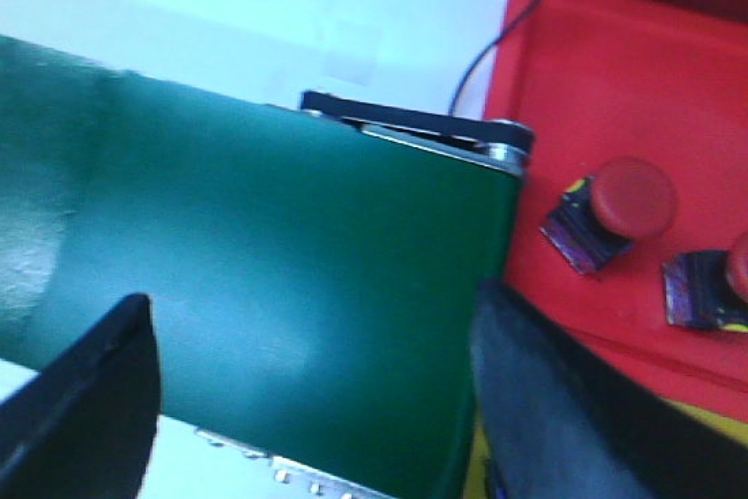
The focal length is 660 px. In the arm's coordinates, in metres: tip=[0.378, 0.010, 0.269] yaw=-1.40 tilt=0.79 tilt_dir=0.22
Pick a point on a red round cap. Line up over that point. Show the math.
Red round cap: at (634, 199)
Going straight down, the gripper lands at: (343, 410)
Gap right in the picture ≈ 0.133 m
Gap up in the picture ≈ 0.084 m
Picture right, in the arm's axes = (cos(yaw), sin(yaw)) = (cos(-1.40), sin(-1.40)) = (0.170, -0.985)
Picture up, in the arm's axes = (-sin(yaw), cos(yaw)) = (0.985, 0.170)
Move = gap right × picture right + gap up × picture up = 0.133 × (0.170, -0.985) + 0.084 × (0.985, 0.170) = (0.105, -0.117) m
New position = tip + move = (0.378, 0.010) + (0.105, -0.117) = (0.483, -0.107) m
Length of the move = √(0.105² + (-0.117)²) = 0.157 m
Lined up before the move (within 0.02 m)? 0.157 ≥ 0.02, so no
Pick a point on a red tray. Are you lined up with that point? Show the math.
Red tray: at (628, 63)
Going straight down, the gripper lands at: (343, 410)
Gap right in the picture ≈ 0.177 m
Gap up in the picture ≈ 0.192 m
Picture right, in the arm's axes = (cos(yaw), sin(yaw)) = (cos(-1.40), sin(-1.40)) = (0.170, -0.985)
Picture up, in the arm's axes = (-sin(yaw), cos(yaw)) = (0.985, 0.170)
Move = gap right × picture right + gap up × picture up = 0.177 × (0.170, -0.985) + 0.192 × (0.985, 0.170) = (0.219, -0.142) m
New position = tip + move = (0.378, 0.010) + (0.219, -0.142) = (0.597, -0.132) m
Length of the move = √(0.219² + (-0.142)²) = 0.261 m
Lined up (within 0.02 m)? 0.261 ≥ 0.02, so no
